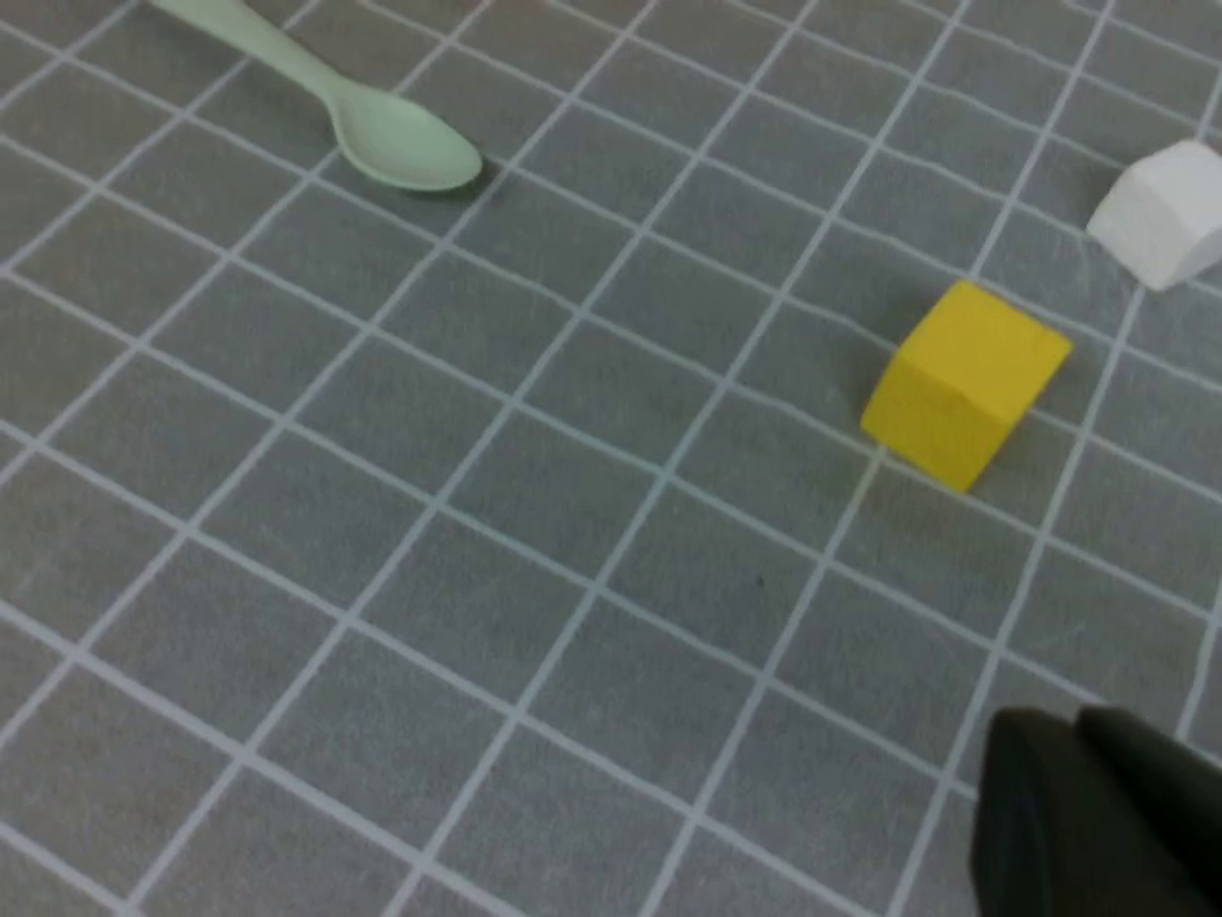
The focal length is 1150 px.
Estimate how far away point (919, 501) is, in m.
0.319
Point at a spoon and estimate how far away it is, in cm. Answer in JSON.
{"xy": [392, 138], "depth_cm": 37.0}
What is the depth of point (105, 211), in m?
0.346
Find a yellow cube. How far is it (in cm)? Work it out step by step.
Position in the image: (965, 377)
Edge pixels: (905, 458), (1014, 310)
Size in pixels = sqrt((1014 - 905)^2 + (458 - 310)^2) = 184 px
True size: about 4.8 cm
Distance = focal length * true size / size in pixels = 1150 * 4.8 / 184 = 30.0 cm
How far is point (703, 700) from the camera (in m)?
0.283
